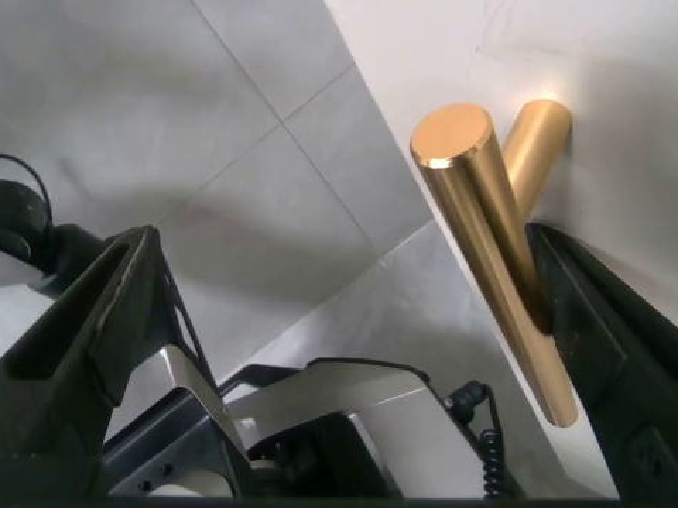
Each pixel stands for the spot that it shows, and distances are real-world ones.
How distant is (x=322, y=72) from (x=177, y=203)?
283 millimetres

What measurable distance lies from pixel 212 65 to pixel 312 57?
0.129 metres

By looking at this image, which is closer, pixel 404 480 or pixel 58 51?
pixel 58 51

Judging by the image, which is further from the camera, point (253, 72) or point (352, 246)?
point (352, 246)

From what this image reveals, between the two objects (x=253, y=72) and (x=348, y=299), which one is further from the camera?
(x=348, y=299)

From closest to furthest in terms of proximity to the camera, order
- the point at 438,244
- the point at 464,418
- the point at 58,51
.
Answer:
the point at 58,51
the point at 464,418
the point at 438,244

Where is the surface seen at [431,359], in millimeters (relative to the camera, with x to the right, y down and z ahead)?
(155, 179, 803)

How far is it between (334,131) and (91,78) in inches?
12.79

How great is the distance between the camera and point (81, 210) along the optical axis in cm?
64.6

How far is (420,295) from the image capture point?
34.41 inches

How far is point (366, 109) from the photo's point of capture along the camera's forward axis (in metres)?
0.680

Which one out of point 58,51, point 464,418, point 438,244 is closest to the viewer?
point 58,51

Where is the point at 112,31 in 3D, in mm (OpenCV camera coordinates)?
(-249, -245, 495)

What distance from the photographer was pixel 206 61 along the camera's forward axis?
55.1 centimetres

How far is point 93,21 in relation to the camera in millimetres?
484

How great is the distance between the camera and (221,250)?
30.38 inches

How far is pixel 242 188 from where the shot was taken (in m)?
0.698

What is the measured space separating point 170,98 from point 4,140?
212 mm

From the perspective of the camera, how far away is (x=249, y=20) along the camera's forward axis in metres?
0.535

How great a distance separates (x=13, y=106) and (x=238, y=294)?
0.465 m

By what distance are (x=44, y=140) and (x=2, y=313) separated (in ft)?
1.052

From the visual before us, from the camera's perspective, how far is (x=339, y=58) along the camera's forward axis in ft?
2.018

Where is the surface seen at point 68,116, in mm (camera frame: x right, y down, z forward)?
(-329, -168, 545)
